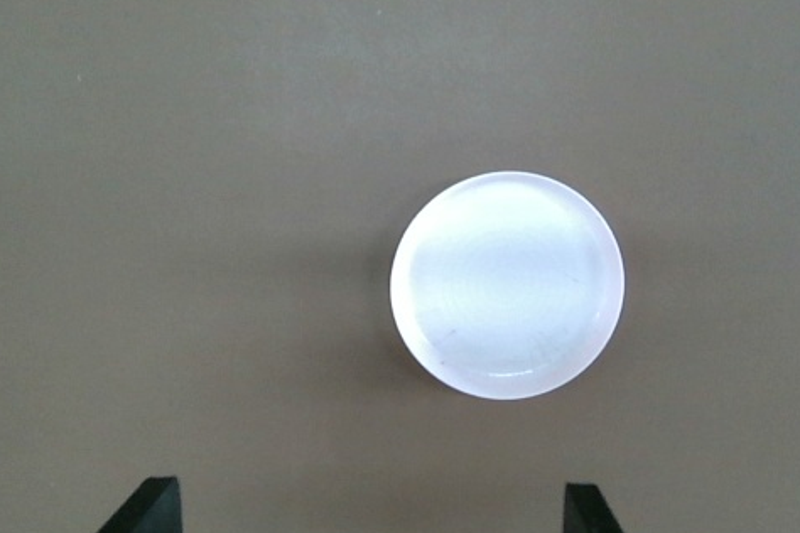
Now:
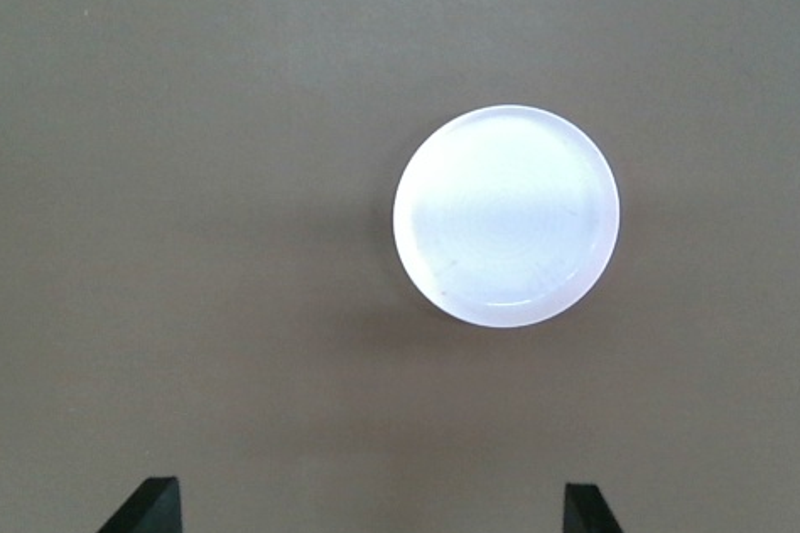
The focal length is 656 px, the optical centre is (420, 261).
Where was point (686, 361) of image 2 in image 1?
[695, 433]
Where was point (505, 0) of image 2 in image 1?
[504, 66]
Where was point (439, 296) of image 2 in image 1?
[438, 366]
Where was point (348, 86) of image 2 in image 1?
[345, 152]
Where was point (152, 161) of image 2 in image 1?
[143, 226]
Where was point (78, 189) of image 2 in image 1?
[66, 255]
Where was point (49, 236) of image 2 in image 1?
[34, 303]
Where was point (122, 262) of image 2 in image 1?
[109, 329]
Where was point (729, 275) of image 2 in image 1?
[738, 344]
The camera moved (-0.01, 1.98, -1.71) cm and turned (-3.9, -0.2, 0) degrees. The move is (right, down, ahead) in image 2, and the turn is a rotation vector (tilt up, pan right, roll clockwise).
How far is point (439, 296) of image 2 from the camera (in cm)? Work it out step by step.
Same point in image 1: (438, 366)
Lens distortion: small
Corrected for the turn = (438, 366) rotated by (3.9, 0.2, 0) degrees = (440, 321)
Parallax in y = 321 − 296 = 25 px
Pixels from centre = 321 − 261 = 60 px
Depth = (focal length × move down − pixels from centre × move ahead) ÷ parallax = (656 × 1.98 − 60 × (-1.71)) ÷ 25 = (1298.88 − (-102.6)) ÷ 25 = 1401.48 ÷ 25 = 56.1 cm
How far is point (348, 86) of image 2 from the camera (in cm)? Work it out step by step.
Same point in image 1: (345, 152)
Lens distortion: small
Corrected for the turn = (345, 152) rotated by (3.9, 0.2, 0) degrees = (346, 106)
Parallax in y = 106 − 86 = 20 px
Pixels from centre = 106 − 261 = -155 px
Depth = (focal length × move down − pixels from centre × move ahead) ÷ parallax = (656 × 1.98 − (-155) × (-1.71)) ÷ 20 = (1298.88 − 265.05) ÷ 20 = 1033.83 ÷ 20 = 51.7 cm
